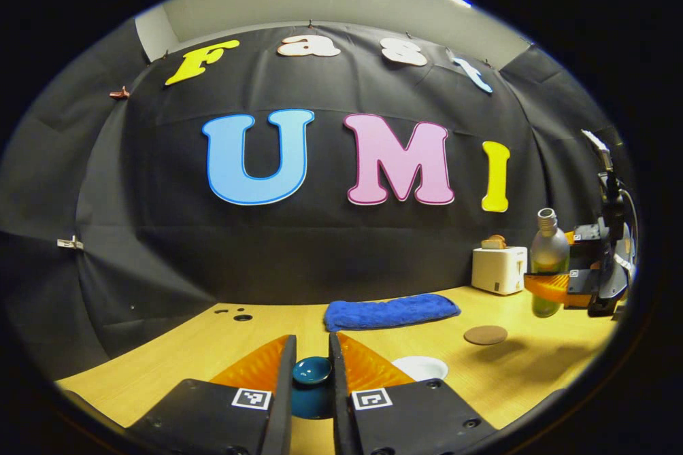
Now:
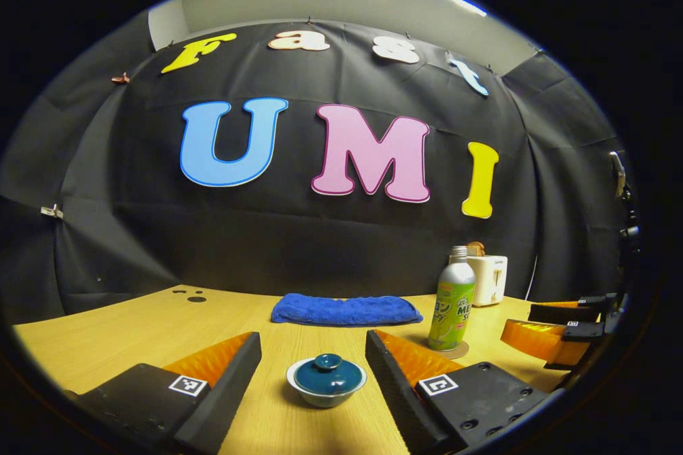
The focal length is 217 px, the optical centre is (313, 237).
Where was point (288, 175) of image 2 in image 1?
[322, 188]
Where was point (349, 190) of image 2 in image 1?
[383, 199]
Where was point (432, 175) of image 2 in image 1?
[455, 176]
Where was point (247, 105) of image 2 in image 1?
[271, 117]
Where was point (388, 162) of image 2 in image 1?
[416, 168]
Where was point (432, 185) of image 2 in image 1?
[455, 186]
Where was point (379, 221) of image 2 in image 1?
[411, 225]
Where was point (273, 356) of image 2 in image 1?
hidden
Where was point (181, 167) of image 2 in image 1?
[211, 187]
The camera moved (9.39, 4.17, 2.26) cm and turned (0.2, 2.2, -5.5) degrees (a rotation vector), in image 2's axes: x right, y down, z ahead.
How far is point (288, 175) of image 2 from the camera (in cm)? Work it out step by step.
Same point in image 1: (322, 188)
Lens distortion: too large to triangulate
Estimated depth ≈ 58.1 cm
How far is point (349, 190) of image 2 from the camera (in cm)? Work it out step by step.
Same point in image 1: (383, 199)
Lens distortion: too large to triangulate
Estimated depth ≈ 59.5 cm
